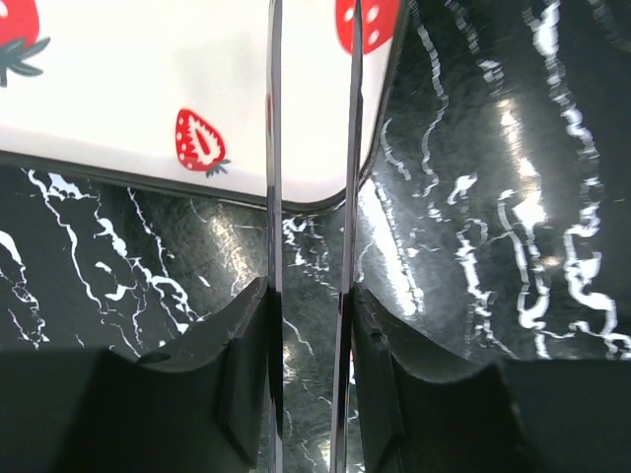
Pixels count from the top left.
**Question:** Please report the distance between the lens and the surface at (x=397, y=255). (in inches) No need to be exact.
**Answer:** Around 10 in.

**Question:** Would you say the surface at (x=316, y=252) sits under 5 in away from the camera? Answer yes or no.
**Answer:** No.

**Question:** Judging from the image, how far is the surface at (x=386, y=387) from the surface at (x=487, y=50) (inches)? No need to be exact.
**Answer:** Around 9 in.

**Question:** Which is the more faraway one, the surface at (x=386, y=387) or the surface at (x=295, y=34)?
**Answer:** The surface at (x=295, y=34).

